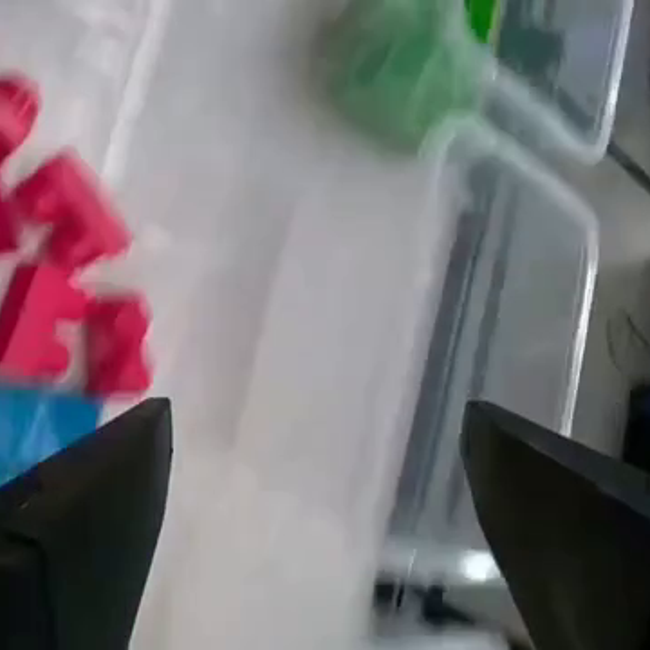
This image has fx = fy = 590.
Q1. How much lateral travel brings the tool tip in line with the green blocks at <405, 74>, in centimetres? Answer in JSON. Positive means right.
A1. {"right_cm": 9.0}

Q2. How far does the TCP still need to travel forward to reach the level of the green blocks at <405, 74>, in centimetres? Answer in JSON.
A2. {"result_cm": 36.4}

Q3. Tool frame: the green blocks at <405, 74>'s up/down offset from the tool axis, in centimetres? Answer in JSON. Count down as positive.
A3. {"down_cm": -7.8}

